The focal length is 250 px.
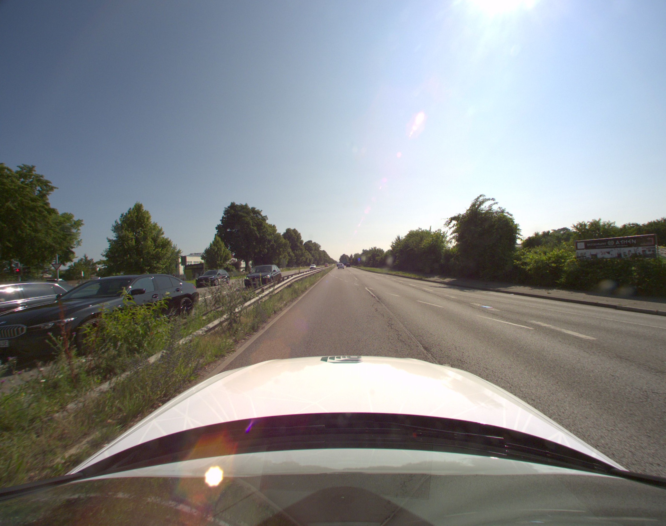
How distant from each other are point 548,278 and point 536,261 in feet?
3.95

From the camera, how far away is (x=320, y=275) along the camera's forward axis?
27.2m

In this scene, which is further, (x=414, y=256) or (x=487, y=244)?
(x=414, y=256)

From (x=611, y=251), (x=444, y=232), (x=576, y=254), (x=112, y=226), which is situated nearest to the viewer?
(x=611, y=251)

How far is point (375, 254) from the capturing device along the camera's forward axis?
241 ft

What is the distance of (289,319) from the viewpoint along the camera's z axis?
6.81m

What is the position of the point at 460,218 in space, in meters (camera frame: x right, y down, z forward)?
(10.23, -3.51, 20.71)

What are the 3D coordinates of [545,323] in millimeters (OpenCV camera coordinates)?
(5264, 1558, 6319)

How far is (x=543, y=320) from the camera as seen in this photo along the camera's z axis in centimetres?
673

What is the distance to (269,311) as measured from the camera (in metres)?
7.06

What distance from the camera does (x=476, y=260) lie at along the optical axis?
65.4 ft

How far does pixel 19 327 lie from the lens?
415 cm

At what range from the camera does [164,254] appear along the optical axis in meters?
32.8

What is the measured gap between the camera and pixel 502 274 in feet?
58.9

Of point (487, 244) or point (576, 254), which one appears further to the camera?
point (487, 244)

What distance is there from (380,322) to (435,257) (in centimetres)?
2375

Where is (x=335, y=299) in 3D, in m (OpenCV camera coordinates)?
(-0.08, 1.59, 10.70)

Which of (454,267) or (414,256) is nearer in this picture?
(454,267)

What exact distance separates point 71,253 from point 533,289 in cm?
4224

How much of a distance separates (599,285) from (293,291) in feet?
49.4

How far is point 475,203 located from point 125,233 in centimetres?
3747

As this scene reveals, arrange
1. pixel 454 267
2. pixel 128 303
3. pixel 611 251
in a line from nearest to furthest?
pixel 128 303, pixel 611 251, pixel 454 267

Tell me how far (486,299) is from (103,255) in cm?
3864
